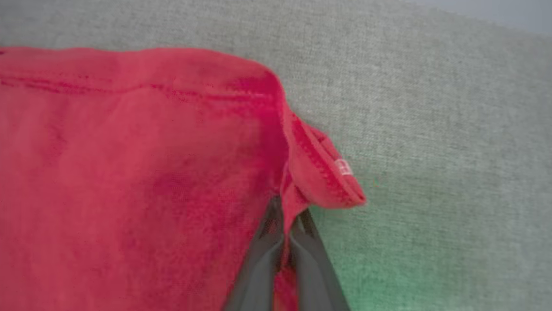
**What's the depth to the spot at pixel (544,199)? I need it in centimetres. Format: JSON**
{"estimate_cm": 12.3}

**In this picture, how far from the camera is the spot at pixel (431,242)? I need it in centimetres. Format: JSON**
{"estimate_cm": 11.8}

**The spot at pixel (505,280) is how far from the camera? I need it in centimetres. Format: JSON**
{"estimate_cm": 11.5}

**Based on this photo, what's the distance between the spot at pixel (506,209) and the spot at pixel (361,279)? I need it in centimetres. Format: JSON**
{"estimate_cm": 8.7}

